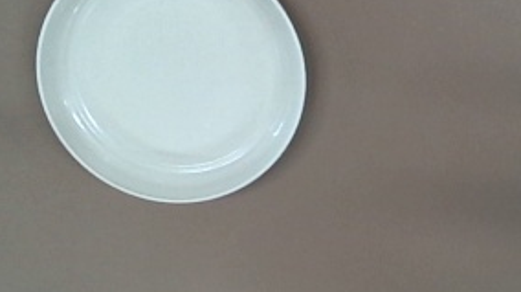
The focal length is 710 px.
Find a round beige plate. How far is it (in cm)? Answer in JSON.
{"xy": [173, 72], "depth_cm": 54.6}
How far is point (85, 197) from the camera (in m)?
0.587
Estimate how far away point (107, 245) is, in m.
0.602
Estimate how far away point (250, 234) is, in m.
0.597
